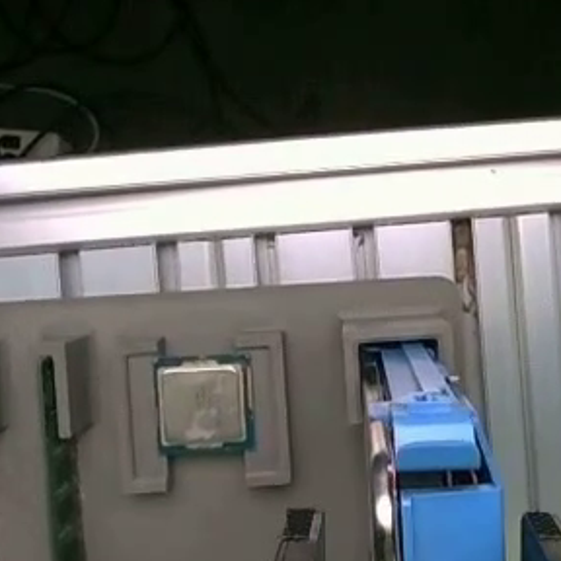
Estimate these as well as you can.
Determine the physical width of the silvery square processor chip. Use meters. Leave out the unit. 0.035
